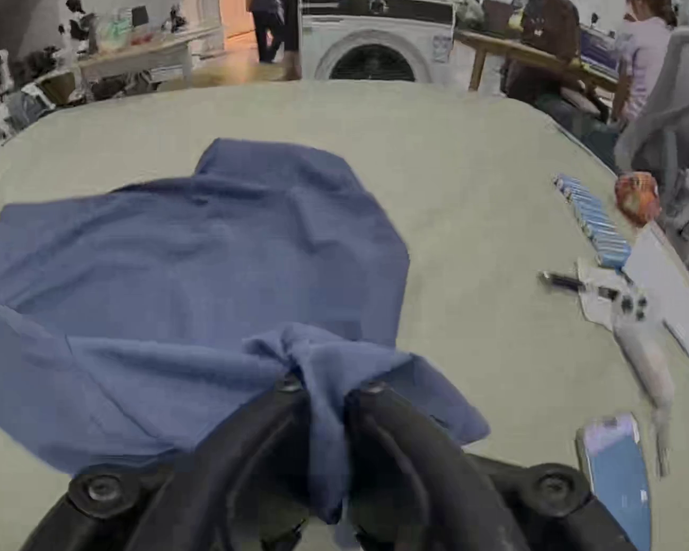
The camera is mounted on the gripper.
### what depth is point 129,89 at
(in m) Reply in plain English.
The distance between the lens and point 129,89 is 2.596 meters.

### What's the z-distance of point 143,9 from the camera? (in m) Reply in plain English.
Along the camera's viewing axis, point 143,9 is 2.867 meters out.

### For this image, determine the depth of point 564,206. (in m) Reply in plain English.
Along the camera's viewing axis, point 564,206 is 0.361 meters out.

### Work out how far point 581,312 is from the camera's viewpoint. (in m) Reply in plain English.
The camera sees point 581,312 at a depth of 0.246 meters.

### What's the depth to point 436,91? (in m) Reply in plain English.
The distance from the camera to point 436,91 comes out to 0.727 meters.

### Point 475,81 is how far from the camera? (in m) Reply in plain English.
From the lens, point 475,81 is about 0.971 meters away.

